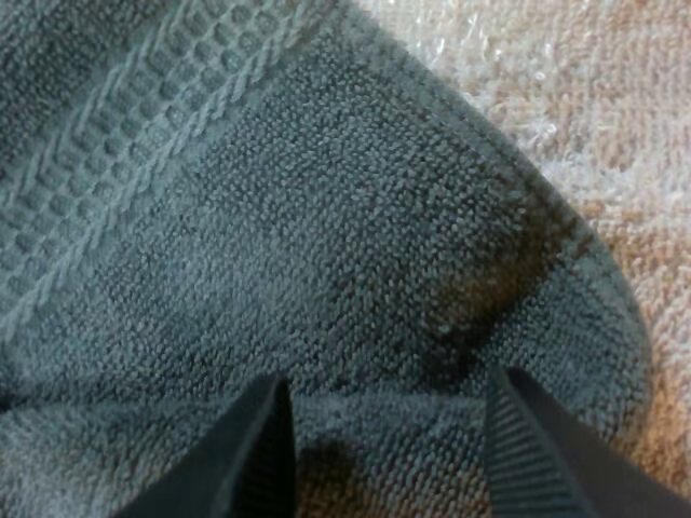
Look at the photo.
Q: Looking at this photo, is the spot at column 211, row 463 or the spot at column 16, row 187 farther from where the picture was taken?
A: spot at column 16, row 187
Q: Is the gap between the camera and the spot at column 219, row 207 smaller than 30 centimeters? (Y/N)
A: Y
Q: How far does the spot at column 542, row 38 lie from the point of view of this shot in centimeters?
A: 14.5
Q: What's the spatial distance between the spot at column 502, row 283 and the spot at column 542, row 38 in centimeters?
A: 5.4
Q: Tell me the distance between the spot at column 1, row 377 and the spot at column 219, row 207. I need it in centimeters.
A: 6.7
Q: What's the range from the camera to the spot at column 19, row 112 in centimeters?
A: 14.7
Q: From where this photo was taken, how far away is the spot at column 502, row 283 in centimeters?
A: 14.5
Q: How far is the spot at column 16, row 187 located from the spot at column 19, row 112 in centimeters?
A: 1.7
